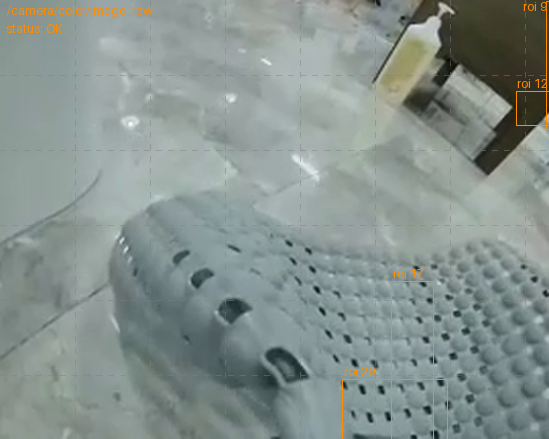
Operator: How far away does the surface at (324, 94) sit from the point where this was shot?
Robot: Looks like 71.7 cm.
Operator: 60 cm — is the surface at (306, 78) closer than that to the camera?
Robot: no
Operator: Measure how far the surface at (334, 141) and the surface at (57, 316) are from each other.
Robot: Approximately 50.5 cm.
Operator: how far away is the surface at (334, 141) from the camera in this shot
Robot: About 57.5 cm.
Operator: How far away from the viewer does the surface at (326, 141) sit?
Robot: Approximately 56.3 cm.
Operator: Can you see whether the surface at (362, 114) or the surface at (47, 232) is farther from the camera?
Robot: The surface at (362, 114) is further away.
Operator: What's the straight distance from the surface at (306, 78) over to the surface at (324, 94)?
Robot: approx 7.7 cm
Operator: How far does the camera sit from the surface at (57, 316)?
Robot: I'd say 23.4 cm.
